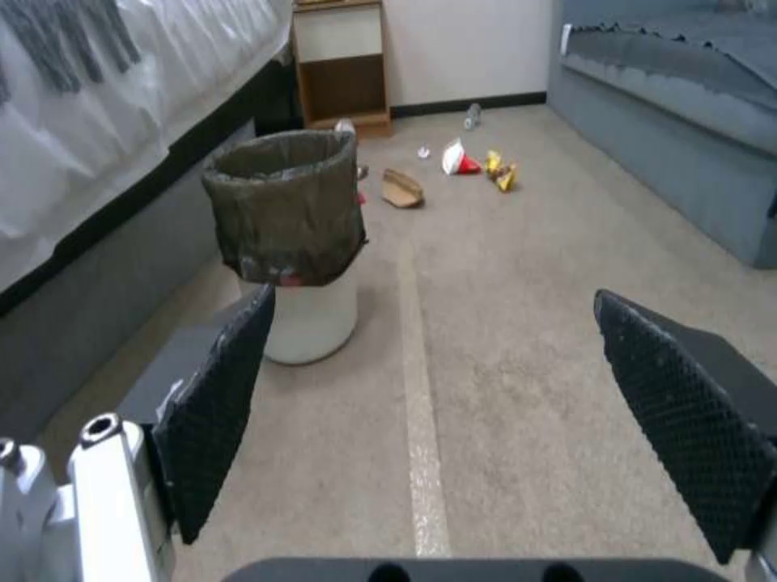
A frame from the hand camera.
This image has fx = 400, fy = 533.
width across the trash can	23.4 cm
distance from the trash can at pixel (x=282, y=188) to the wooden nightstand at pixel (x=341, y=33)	124.8 cm
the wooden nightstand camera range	158.4 cm
